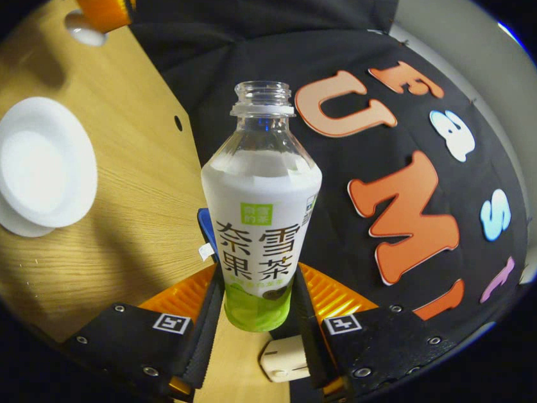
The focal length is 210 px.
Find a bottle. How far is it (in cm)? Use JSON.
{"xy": [260, 210], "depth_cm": 7.9}
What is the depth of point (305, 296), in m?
0.095
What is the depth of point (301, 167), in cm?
8.3
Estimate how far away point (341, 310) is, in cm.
7.6
